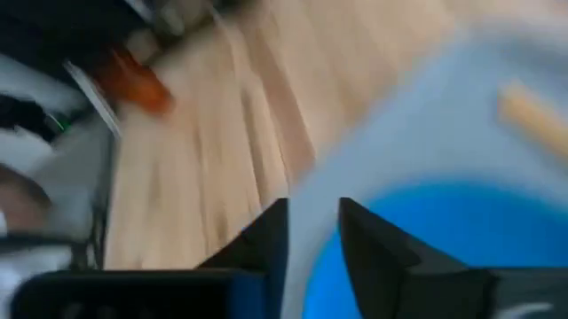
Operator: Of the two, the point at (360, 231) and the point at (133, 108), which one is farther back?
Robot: point at (133, 108)
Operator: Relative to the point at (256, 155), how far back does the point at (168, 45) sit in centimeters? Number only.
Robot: 24.4
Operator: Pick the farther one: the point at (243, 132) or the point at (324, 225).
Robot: point at (243, 132)
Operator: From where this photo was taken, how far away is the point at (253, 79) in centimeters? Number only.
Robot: 47.7
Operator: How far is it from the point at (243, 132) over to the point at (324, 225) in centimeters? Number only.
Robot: 20.0
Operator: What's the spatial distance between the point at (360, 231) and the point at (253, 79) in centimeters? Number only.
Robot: 43.3
